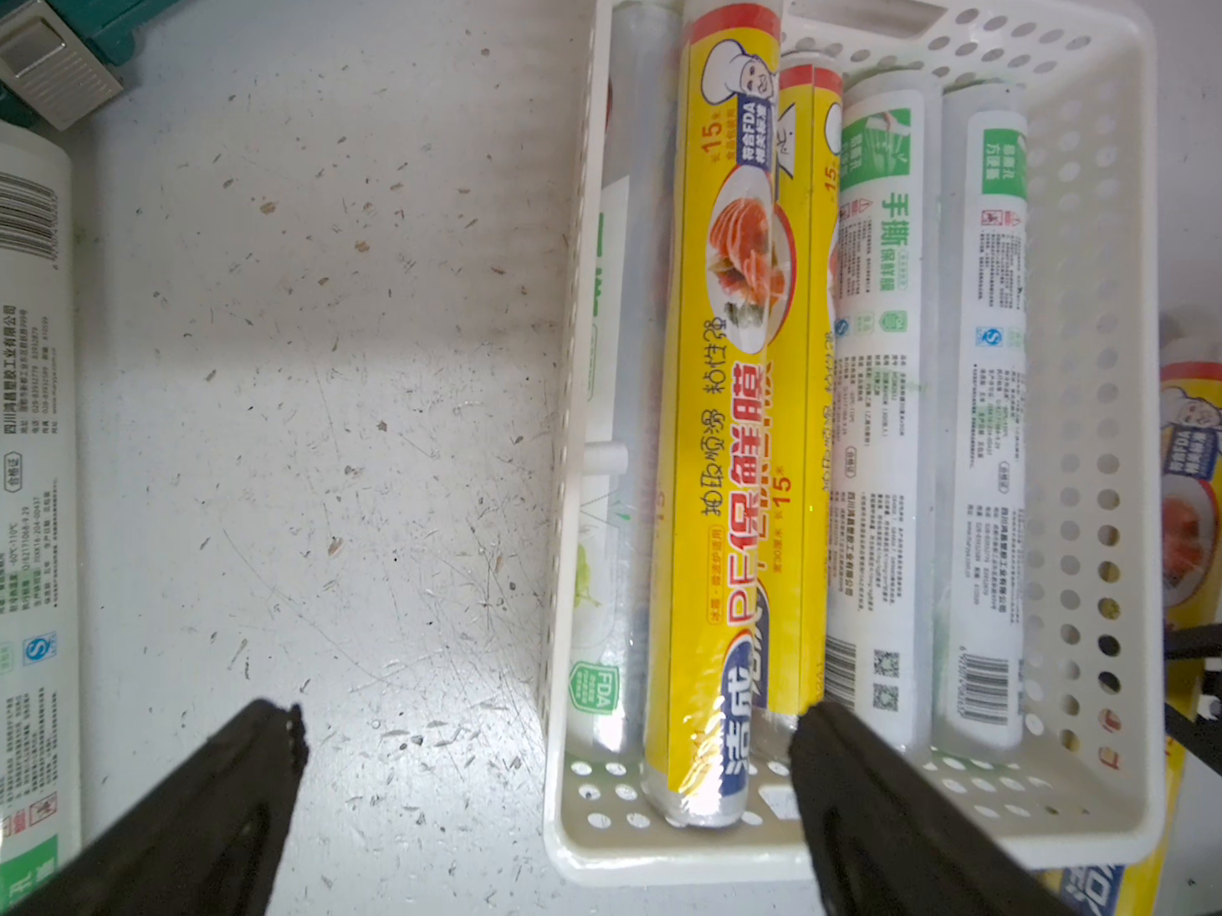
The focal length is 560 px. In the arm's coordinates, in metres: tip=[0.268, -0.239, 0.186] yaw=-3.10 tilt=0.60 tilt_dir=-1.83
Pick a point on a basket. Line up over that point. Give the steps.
Basket: pixel (887, 4)
Where the gripper would land: (476, 562)
Gap right in the picture ≈ 0.175 m
Gap up in the picture ≈ 0.233 m
Picture right, in the arm's axes = (cos(yaw), sin(yaw)) = (cos(-3.10), sin(-3.10)) = (-0.999, -0.042)
Picture up, in the arm's axes = (-sin(yaw), cos(yaw)) = (0.042, -0.999)
Move = gap right * picture right + gap up * picture up = 0.175 * (-0.999, -0.042) + 0.233 * (0.042, -0.999) = (-0.165, -0.240) m
Goal = tip + move = (0.268, -0.239) + (-0.165, -0.240) = (0.103, -0.479) m
Length of the move = sqrt((-0.165)^2 + (-0.240)^2) = 0.291 m
Lined up already (within 0.02 m)? 0.291 >= 0.02, so no
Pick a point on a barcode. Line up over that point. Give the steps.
Barcode: pixel (28, 202)
Where the gripper would land: (476, 562)
Gap right in the picture ≈ -0.170 m
Gap up in the picture ≈ 0.136 m
Picture right, in the arm's axes = (cos(yaw), sin(yaw)) = (cos(-3.10), sin(-3.10)) = (-0.999, -0.042)
Picture up, in the arm's axes = (-sin(yaw), cos(yaw)) = (0.042, -0.999)
Move = gap right * picture right + gap up * picture up = -0.170 * (-0.999, -0.042) + 0.136 * (0.042, -0.999) = (0.176, -0.129) m
Goal = tip + move = (0.268, -0.239) + (0.176, -0.129) = (0.444, -0.368) m
Length of the move = sqrt(0.176^2 + (-0.129)^2) = 0.218 m
Lined up already (within 0.02 m)? 0.218 >= 0.02, so no
